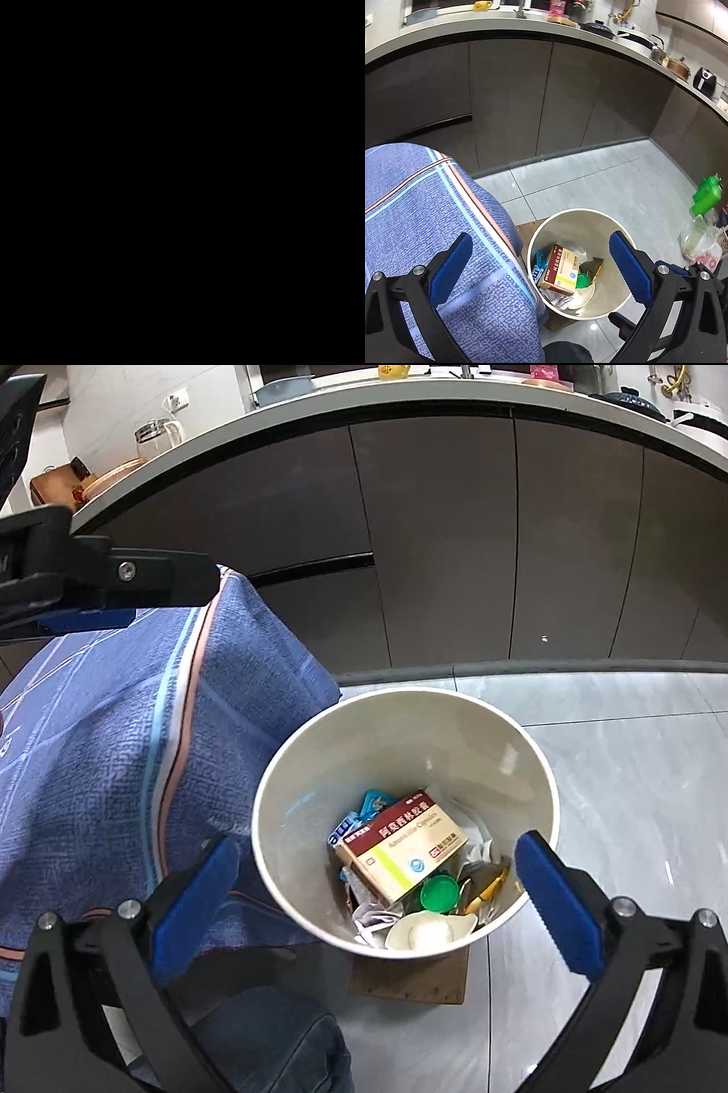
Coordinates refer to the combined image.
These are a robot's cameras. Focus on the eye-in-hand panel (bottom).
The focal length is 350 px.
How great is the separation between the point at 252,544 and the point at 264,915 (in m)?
0.760

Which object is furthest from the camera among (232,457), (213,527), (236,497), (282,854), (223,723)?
(213,527)

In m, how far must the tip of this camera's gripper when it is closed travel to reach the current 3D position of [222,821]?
0.108

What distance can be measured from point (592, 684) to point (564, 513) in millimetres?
509

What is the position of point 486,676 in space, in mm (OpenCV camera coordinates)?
(354, -155, 950)

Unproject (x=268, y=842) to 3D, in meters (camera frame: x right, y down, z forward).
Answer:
(-0.063, 0.074, 0.211)

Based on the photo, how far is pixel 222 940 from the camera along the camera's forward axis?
217mm

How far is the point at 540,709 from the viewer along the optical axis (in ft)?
2.719

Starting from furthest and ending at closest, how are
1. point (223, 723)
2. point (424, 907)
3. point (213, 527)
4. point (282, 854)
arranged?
point (213, 527) → point (424, 907) → point (282, 854) → point (223, 723)

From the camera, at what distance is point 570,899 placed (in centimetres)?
6.9

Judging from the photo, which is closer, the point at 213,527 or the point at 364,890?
the point at 364,890

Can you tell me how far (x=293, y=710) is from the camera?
276mm

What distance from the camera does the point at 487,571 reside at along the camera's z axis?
0.708 meters

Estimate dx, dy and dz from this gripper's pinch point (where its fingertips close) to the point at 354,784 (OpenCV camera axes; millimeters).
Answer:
(-15, 13, 195)

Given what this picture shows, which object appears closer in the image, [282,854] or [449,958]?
[282,854]

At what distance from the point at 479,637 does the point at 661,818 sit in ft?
2.152

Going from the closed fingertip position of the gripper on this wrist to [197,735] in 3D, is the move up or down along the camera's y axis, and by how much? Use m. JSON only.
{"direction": "up", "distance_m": 0.037}

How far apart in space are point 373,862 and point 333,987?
420mm

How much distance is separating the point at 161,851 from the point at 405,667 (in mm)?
863

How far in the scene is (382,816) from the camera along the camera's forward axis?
1.017ft

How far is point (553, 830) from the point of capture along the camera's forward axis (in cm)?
16.4

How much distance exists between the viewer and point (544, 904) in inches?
3.23

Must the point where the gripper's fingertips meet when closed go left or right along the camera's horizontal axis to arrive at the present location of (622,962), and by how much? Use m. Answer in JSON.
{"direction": "right", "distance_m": 0.046}

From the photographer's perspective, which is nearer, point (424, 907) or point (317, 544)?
point (424, 907)

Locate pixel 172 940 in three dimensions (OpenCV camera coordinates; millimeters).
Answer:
(-48, 52, 64)

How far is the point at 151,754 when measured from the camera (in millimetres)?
147

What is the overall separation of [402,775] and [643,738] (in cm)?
78.7
